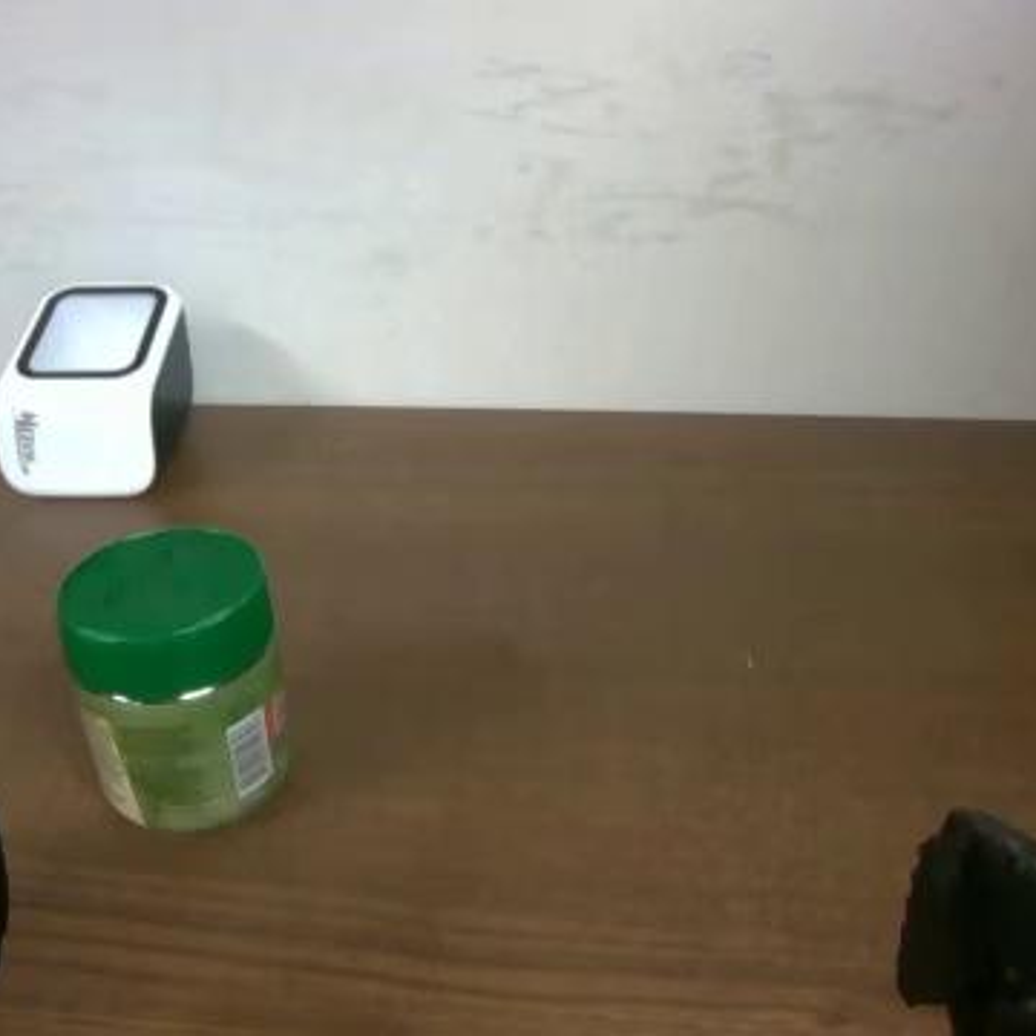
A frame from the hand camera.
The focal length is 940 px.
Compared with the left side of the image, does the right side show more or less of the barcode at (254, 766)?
Less
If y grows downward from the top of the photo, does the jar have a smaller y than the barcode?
Yes
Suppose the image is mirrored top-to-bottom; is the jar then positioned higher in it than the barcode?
No
